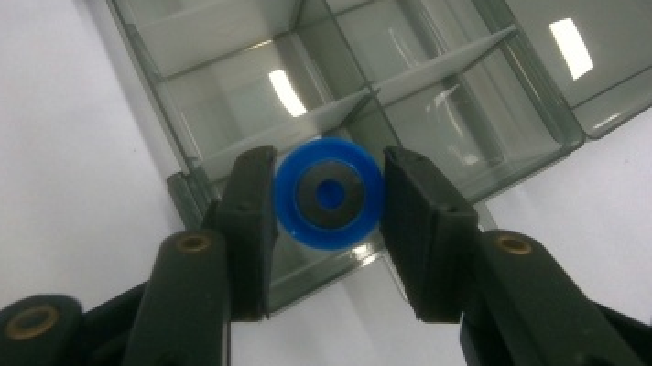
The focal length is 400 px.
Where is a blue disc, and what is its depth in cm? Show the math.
Location: (321, 150)
Endpoints: (329, 138), (329, 249)
Apparent size = 249 - 138 = 111 px
Actual size ≈ 2.5 cm
Depth = focal length * actual size / apparent size = 400 * 2.5 / 111 = 9.0 cm
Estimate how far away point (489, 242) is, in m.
0.066
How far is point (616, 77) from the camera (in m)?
0.195
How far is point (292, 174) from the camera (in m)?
0.088
